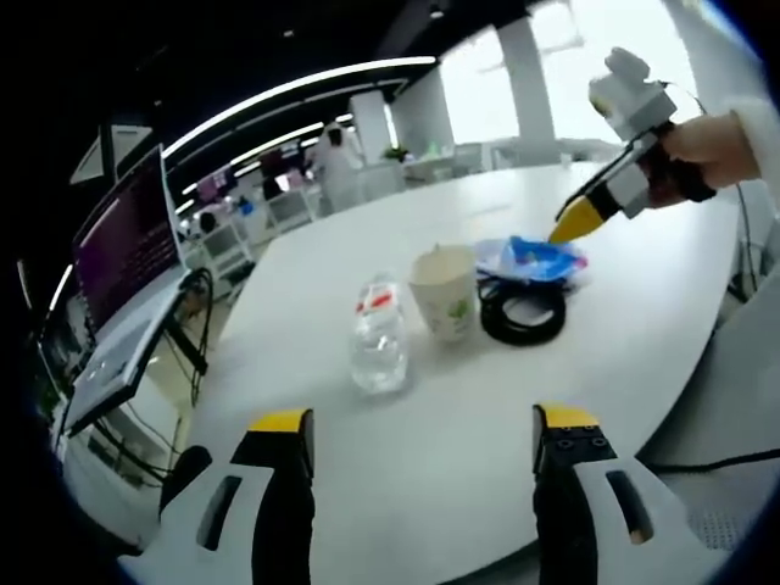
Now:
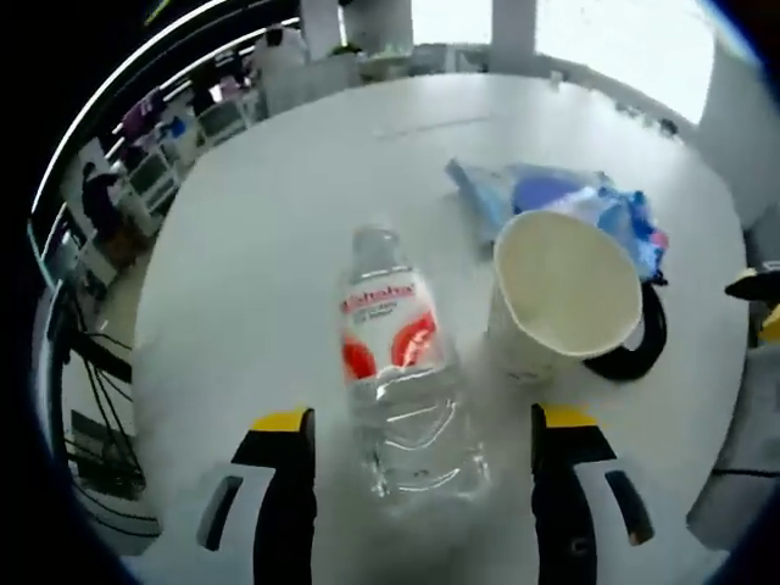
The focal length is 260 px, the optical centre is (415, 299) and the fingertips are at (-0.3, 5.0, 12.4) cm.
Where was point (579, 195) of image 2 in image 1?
[504, 244]
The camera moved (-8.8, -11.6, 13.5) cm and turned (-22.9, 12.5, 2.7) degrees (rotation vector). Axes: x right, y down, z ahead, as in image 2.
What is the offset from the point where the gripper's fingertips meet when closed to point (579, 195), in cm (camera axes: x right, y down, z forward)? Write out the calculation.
Same point in image 1: (504, 244)
Lens distortion: too large to triangulate
Depth ≈ 21.0 cm
Right of the camera ≈ 16.6 cm
Down from the camera ≈ -10.6 cm
Offset = (right, down, depth) − fingertips = (16.6, -10.6, 21.0) − (-0.3, 5.0, 12.4) = (16.9, -15.6, 8.6) cm
Is that point where the fingertips would close? no
